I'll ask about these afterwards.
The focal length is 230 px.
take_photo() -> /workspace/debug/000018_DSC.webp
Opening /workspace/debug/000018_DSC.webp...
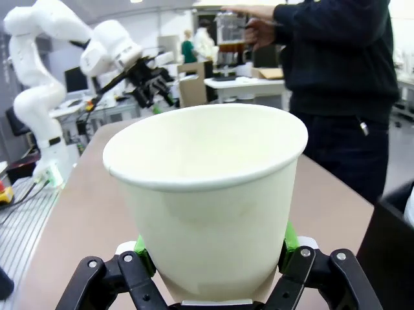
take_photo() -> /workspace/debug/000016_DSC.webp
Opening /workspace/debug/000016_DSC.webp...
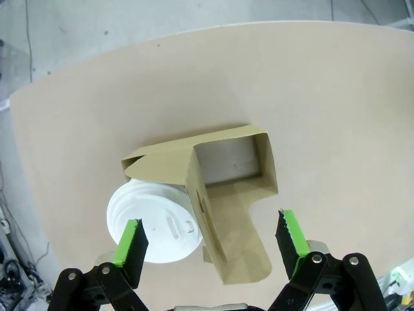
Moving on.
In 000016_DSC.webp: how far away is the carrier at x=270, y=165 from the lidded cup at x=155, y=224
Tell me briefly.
About 18.7 cm apart.
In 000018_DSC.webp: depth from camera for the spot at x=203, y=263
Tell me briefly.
Somewhere near 8.2 cm.
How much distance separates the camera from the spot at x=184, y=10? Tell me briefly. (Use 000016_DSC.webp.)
Around 105.3 cm.
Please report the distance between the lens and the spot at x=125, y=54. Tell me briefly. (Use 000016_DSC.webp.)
Close to 32.8 cm.
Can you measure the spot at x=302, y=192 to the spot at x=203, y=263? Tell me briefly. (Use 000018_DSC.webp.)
roughly 37.8 cm
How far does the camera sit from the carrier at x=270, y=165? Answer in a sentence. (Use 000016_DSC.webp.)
It's roughly 31.4 cm from the lens.
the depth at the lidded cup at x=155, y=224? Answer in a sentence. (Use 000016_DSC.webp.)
Its depth is about 18.5 cm.
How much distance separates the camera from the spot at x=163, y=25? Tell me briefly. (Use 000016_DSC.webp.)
Estimated at 106.5 cm.
